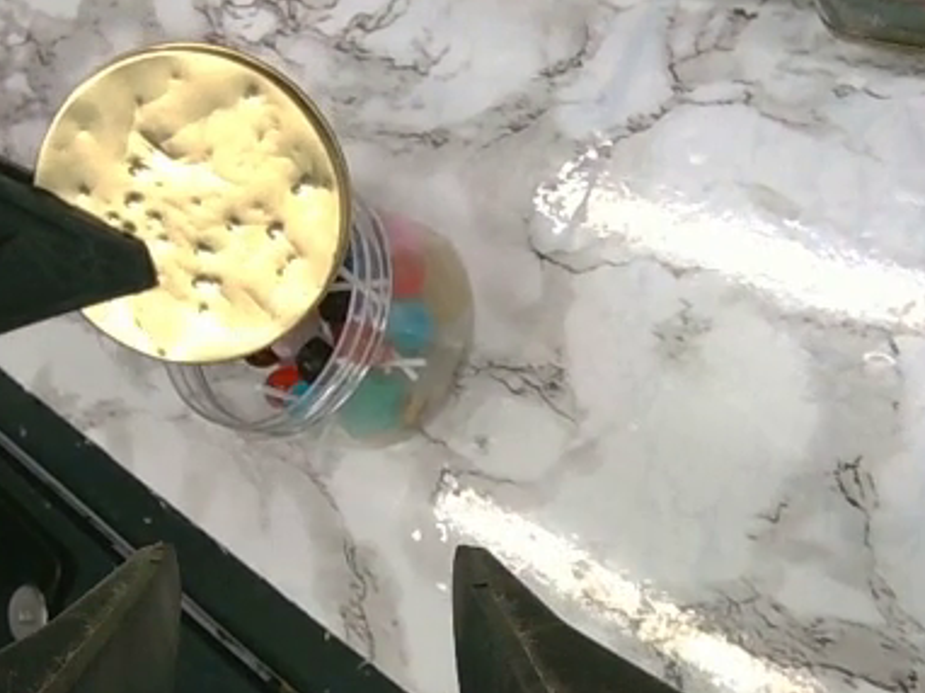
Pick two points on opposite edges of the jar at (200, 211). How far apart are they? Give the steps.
Physical span ≈ 14.6 cm
Edges: (78, 89), (415, 426)
Span in the image = √((415 − 78)² + (426 − 89)²) = 477 px
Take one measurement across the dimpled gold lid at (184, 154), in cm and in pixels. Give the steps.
Physical span ≈ 8.0 cm
Edges: (146, 48), (255, 349)
Span in the image = √((255 − 146)² + (349 − 48)²) = 320 px
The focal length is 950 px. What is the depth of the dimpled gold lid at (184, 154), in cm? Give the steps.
Distance from the camera = focal length × physical span / span in the image = 950 × 8.0 / 320 = 23.8 cm
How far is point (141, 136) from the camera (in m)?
0.243
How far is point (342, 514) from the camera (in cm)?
33.9
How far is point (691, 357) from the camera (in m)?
0.265
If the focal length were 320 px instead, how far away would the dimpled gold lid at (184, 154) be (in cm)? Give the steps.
Distance from the camera = focal length × physical span / span in the image = 320 × 8.0 / 320 = 8.0 cm
